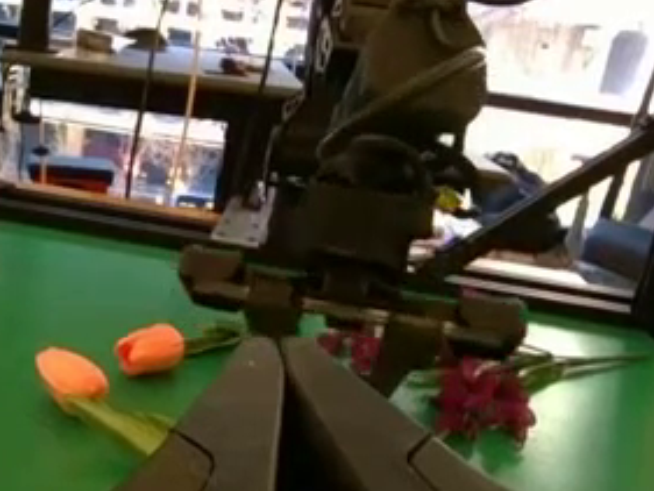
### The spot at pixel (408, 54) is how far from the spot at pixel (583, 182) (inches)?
16.7 inches

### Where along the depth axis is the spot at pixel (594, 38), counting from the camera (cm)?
349.5 centimeters

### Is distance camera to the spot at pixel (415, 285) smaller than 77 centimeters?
Yes

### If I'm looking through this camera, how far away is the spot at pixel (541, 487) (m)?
0.478 meters

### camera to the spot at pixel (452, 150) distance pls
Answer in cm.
40.0 centimeters

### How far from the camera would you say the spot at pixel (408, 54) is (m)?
0.382 meters

